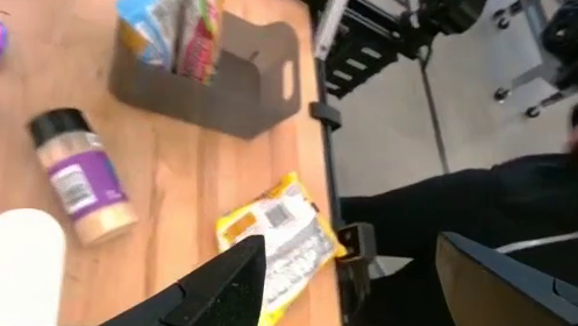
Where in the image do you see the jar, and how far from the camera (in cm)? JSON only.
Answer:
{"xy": [84, 176], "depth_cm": 31.0}

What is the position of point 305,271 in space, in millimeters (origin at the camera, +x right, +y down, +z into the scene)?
(18, 118, 403)

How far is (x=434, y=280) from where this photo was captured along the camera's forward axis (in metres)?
0.843

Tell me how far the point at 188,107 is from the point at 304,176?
177 millimetres

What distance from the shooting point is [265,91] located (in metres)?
0.501

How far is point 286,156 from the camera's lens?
501mm

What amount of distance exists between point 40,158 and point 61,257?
0.359 ft

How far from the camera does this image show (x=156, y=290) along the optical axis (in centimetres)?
34.9

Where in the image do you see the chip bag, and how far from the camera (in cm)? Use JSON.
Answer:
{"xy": [282, 246], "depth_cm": 39.7}

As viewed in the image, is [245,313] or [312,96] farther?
[312,96]

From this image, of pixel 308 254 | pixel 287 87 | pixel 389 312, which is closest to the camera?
pixel 308 254

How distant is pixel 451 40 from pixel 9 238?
345.0 cm

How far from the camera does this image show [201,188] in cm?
41.5

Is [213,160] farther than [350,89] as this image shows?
No

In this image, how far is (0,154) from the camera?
324 millimetres

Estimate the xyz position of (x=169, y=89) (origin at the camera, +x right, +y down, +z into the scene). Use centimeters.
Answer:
(-11.5, -7.1, 37.5)

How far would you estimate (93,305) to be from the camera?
1.040 feet

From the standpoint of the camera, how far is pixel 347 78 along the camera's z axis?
82.7 centimetres

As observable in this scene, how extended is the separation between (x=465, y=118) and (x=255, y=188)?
2.724 metres
